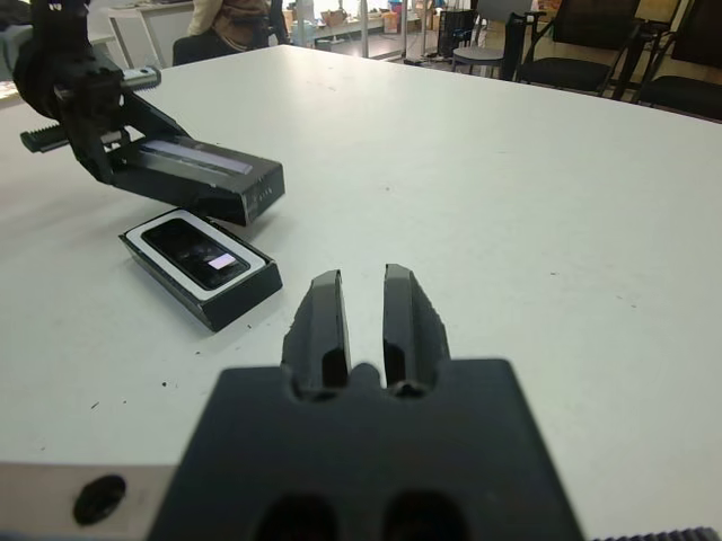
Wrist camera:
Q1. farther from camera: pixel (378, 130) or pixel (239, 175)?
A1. pixel (378, 130)

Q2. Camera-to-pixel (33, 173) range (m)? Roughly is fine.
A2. 0.35 m

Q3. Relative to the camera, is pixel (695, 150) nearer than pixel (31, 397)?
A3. nope

